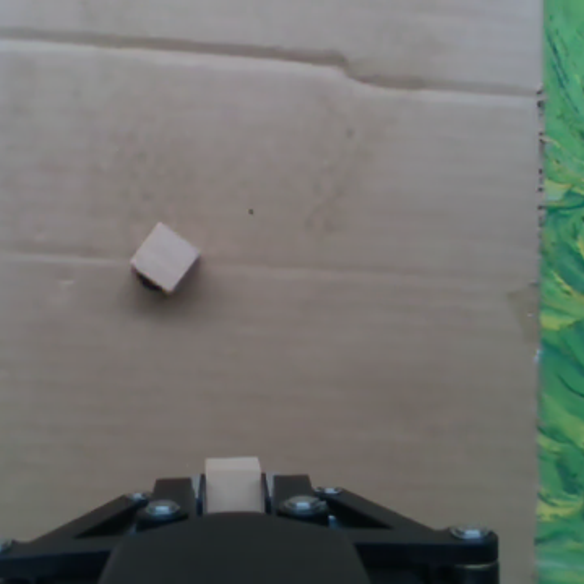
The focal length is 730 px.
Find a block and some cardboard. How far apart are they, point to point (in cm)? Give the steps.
Block: at (166, 257), depth ≈ 27.7 cm
Cardboard: at (307, 128), depth ≈ 30.0 cm
Difference in the image plane ≈ 7.7 cm
Depth difference = 30.0 - 27.7 = 2.3 cm
Straight-line distance = √(difference in the image plane² + depth difference²) = √(7.7² + 2.3²) = 8.0 cm
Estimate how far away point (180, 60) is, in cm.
29.9
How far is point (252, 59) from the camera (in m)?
0.301
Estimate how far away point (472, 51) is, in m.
0.308
